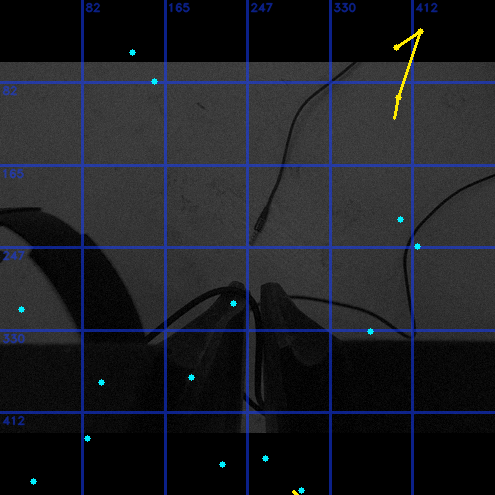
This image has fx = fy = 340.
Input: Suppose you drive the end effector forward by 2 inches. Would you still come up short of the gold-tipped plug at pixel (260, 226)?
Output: yes
